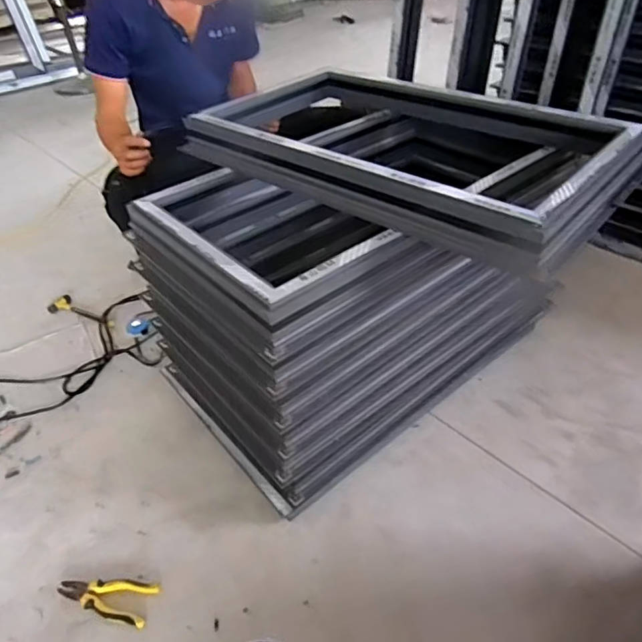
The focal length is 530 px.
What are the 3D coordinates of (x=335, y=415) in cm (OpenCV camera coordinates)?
(2.9, 18.6, 105.8)

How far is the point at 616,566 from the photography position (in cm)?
96.9

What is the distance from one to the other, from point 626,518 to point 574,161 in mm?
764

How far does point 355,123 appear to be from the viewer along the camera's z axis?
141.0cm

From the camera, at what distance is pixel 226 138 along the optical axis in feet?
3.797

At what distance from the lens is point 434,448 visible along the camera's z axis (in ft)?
4.030

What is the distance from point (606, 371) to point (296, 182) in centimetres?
91.8

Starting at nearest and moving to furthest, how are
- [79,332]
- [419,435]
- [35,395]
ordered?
[419,435] → [35,395] → [79,332]

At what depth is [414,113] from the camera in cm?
136.4

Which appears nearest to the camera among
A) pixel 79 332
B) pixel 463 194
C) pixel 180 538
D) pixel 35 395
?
pixel 463 194

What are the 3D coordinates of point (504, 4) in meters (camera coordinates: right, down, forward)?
(0.636, -1.100, 1.773)

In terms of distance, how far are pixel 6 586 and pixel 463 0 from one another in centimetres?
199.0

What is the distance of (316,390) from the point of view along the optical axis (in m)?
0.967

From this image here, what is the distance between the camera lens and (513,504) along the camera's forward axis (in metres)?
1.106

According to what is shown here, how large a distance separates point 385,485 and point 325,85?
41.89 inches

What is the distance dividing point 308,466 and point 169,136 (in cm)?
81.9

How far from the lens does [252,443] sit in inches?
42.36

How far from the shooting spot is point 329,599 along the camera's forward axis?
1.005 metres

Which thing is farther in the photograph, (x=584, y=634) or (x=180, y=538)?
(x=180, y=538)

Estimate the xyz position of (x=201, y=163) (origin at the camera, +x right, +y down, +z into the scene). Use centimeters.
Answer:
(-28.0, -37.3, 124.2)

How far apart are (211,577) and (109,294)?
1059 millimetres

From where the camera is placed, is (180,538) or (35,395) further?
(35,395)
